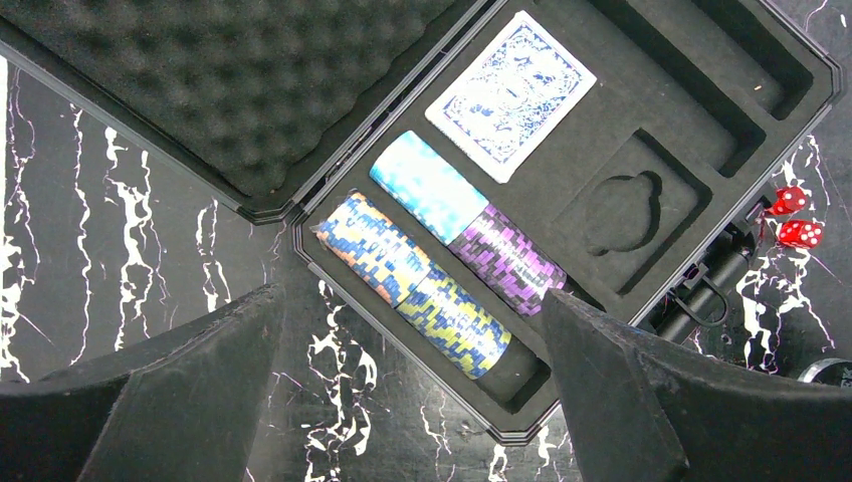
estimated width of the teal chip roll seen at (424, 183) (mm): 38
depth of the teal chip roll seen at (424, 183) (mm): 265
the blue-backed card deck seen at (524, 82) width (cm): 9.1
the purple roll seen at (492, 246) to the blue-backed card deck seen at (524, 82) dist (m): 0.105
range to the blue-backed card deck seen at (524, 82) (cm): 27.0
